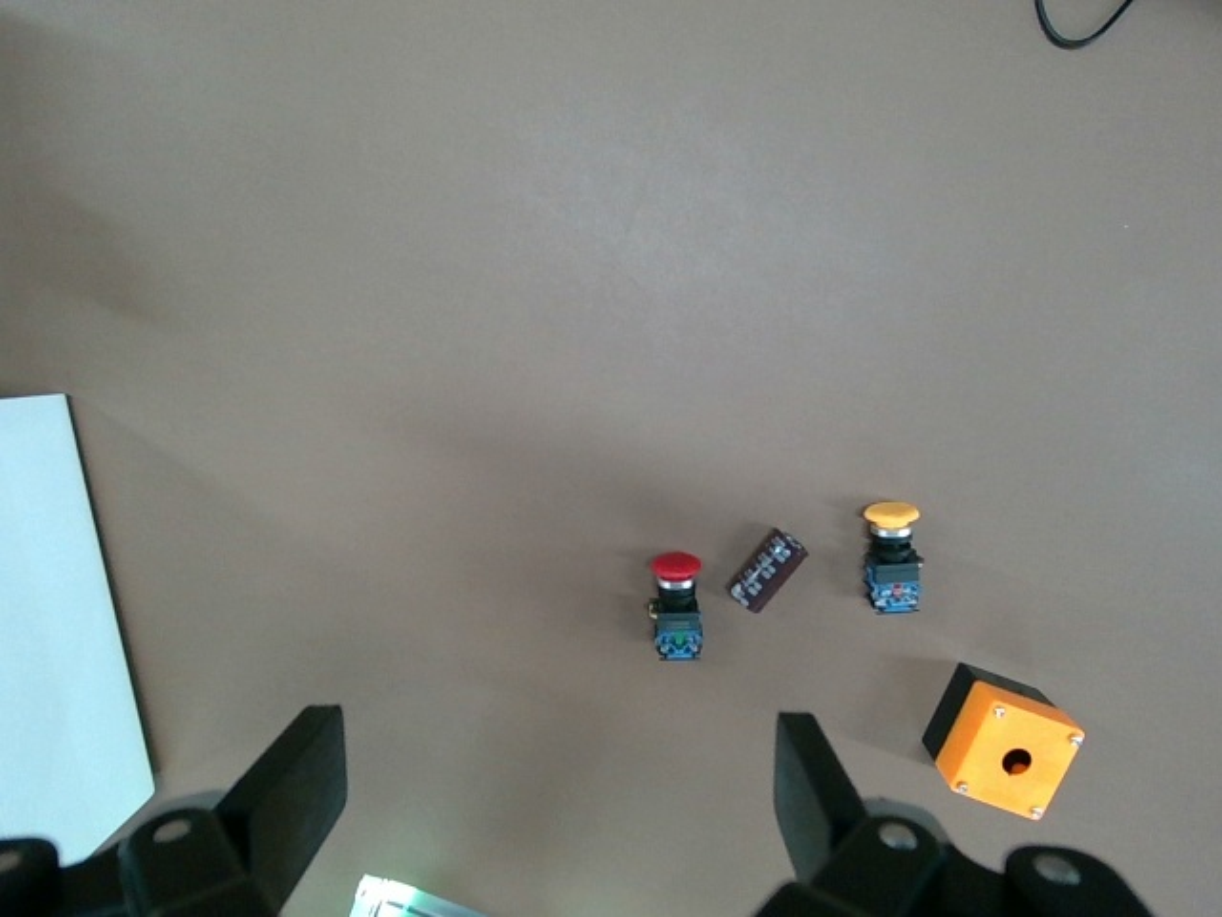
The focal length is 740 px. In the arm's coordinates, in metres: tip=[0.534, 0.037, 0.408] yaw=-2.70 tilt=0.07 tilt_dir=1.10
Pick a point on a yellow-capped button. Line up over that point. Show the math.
Yellow-capped button: at (888, 516)
Spot straight below the gripper: (627, 453)
Offset right in the picture: about 0.192 m
Offset up in the picture: about -0.043 m
Picture right, in the arm's axes = (cos(yaw), sin(yaw)) = (cos(-2.70), sin(-2.70)) = (-0.904, -0.427)
Picture up, in the arm's axes = (-sin(yaw), cos(yaw)) = (0.427, -0.904)
Move = offset right * picture right + offset up * picture up = 0.192 * (-0.904, -0.427) + (-0.043) * (0.427, -0.904) = (-0.192, -0.043) m
Goal = tip + move = (0.534, 0.037) + (-0.192, -0.043) = (0.342, -0.006) m
Distance to move = sqrt((-0.192)^2 + (-0.043)^2) = 0.197 m
Lined up to begin with (within 0.02 m)? 0.197 >= 0.02, so no
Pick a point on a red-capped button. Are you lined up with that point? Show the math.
Red-capped button: at (673, 568)
Spot straight below the gripper: (627, 453)
Offset right in the picture: about 0.034 m
Offset up in the picture: about -0.082 m
Picture right, in the arm's axes = (cos(yaw), sin(yaw)) = (cos(-2.70), sin(-2.70)) = (-0.904, -0.427)
Picture up, in the arm's axes = (-sin(yaw), cos(yaw)) = (0.427, -0.904)
Move = offset right * picture right + offset up * picture up = 0.034 * (-0.904, -0.427) + (-0.082) * (0.427, -0.904) = (-0.066, 0.060) m
Goal = tip + move = (0.534, 0.037) + (-0.066, 0.060) = (0.468, 0.097) m
Distance to move = sqrt((-0.066)^2 + 0.060^2) = 0.089 m
Lined up (within 0.02 m)? 0.089 >= 0.02, so no
